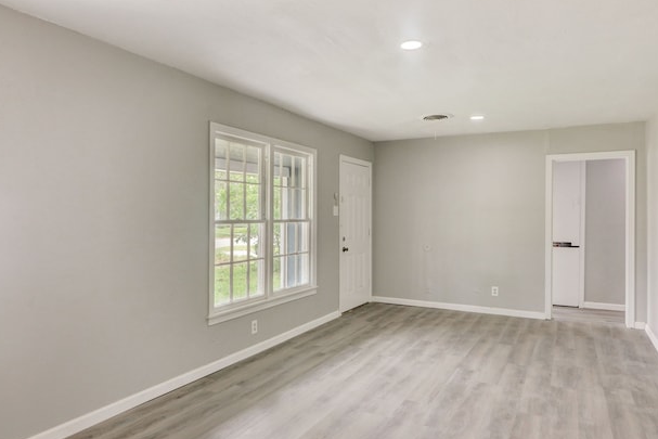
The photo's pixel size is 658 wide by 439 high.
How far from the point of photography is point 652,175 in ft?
15.6

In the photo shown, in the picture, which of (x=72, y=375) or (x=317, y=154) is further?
(x=317, y=154)

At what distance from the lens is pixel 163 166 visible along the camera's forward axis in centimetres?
328

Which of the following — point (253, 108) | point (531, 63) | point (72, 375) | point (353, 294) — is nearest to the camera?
point (72, 375)

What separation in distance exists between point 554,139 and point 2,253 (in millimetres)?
5778

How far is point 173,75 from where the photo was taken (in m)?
3.37

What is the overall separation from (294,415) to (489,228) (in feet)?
13.5

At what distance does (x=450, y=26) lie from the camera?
258 cm

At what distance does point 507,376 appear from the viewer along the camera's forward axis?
3.67 m

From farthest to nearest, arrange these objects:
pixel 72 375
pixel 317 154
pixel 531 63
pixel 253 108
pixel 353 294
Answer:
1. pixel 353 294
2. pixel 317 154
3. pixel 253 108
4. pixel 531 63
5. pixel 72 375

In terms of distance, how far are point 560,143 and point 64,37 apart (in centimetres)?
539

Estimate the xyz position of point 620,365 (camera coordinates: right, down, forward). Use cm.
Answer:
(263, 132, 393)

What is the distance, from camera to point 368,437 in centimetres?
265

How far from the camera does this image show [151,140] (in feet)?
10.5

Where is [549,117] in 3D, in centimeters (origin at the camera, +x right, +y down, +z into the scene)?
(249, -115, 498)

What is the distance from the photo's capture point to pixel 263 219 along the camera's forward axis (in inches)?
171

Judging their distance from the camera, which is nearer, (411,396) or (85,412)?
(85,412)

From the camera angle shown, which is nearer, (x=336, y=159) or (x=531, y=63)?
(x=531, y=63)

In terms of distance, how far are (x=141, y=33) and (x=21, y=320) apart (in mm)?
1809

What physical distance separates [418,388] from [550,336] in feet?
7.60

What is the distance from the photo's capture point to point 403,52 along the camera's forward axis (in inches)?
119

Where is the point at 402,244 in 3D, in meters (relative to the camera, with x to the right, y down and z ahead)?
(1.12, 0.38, 6.67)

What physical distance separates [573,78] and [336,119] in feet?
8.24
